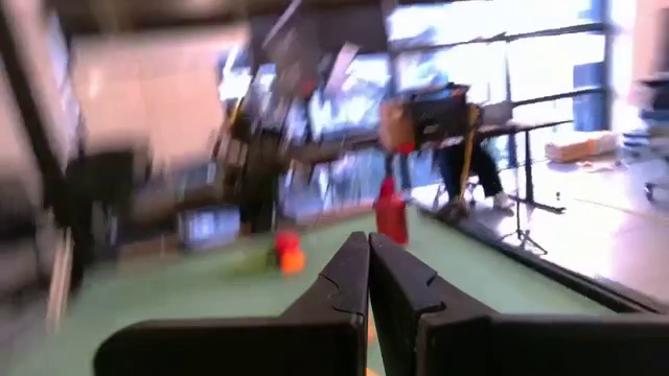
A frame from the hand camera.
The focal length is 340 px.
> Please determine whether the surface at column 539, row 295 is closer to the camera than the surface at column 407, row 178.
Yes
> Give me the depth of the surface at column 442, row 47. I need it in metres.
Estimated at 3.87 m.
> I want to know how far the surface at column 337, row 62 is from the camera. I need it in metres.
3.50 m from the camera.
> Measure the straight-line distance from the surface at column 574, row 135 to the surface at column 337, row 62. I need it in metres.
The distance is about 3.53 m.
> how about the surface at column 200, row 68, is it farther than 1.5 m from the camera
Yes
